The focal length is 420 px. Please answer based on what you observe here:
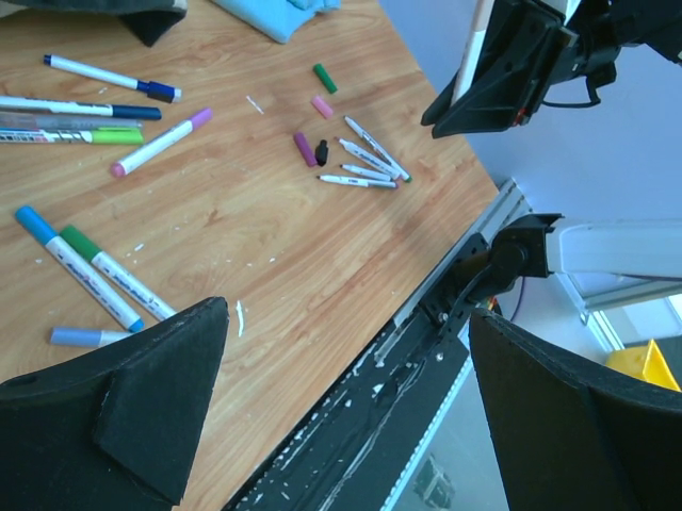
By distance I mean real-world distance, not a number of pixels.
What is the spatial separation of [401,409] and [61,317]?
1.112 feet

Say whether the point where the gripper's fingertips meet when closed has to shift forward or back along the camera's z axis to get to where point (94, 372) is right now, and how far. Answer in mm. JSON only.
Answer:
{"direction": "back", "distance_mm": 70}

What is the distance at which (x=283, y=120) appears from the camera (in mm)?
496

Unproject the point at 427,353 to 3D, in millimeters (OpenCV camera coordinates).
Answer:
(99, 117, 514)

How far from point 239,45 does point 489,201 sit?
47.1cm

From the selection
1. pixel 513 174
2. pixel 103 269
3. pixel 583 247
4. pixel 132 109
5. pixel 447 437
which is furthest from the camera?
pixel 513 174

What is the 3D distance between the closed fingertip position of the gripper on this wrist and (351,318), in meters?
0.32

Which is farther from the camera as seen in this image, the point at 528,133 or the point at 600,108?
the point at 528,133

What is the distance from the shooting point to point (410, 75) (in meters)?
0.70

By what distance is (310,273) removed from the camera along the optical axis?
45.1 centimetres

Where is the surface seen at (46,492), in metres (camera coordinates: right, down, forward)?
(-0.048, 0.037, 0.066)

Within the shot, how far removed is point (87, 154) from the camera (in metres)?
0.35

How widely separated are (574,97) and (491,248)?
1.120 feet

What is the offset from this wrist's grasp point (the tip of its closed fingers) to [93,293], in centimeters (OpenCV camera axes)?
(-19.5, 0.8, 16.7)

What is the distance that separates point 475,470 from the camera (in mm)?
502

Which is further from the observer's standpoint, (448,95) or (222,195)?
(222,195)

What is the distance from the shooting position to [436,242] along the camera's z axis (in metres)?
0.60

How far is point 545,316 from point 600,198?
0.764 feet

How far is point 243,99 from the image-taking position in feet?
1.54

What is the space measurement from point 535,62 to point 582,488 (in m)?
0.36

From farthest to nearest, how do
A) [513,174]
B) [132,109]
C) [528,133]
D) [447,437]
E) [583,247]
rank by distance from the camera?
[513,174] → [528,133] → [447,437] → [583,247] → [132,109]

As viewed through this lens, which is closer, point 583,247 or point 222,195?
point 222,195

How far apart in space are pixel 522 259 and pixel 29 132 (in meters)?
0.49

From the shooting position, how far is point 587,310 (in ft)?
2.69

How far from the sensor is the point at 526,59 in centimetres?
34.1

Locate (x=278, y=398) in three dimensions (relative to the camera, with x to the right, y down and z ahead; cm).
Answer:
(-6.4, 12.9, 38.5)

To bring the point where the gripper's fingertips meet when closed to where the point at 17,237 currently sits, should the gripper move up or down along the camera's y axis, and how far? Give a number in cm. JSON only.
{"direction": "up", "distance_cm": 3.4}
